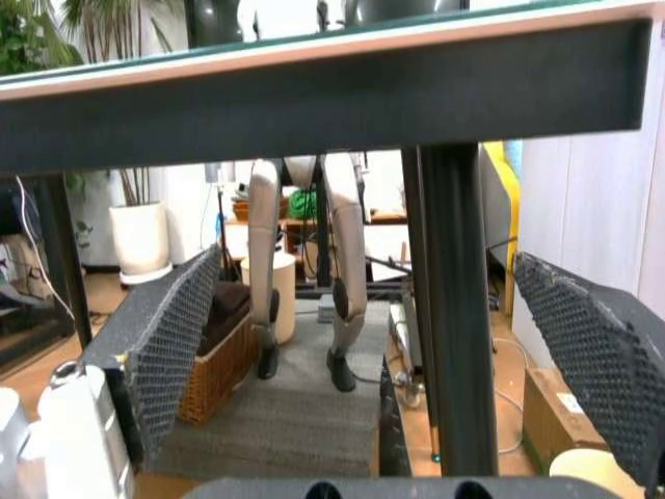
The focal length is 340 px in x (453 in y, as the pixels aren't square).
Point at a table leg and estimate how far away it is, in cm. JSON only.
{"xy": [451, 202], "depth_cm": 26.1}
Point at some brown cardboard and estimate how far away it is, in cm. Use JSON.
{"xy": [555, 430], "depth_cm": 88.5}
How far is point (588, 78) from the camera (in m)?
0.17
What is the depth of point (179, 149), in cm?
23.1
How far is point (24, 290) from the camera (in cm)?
207.2
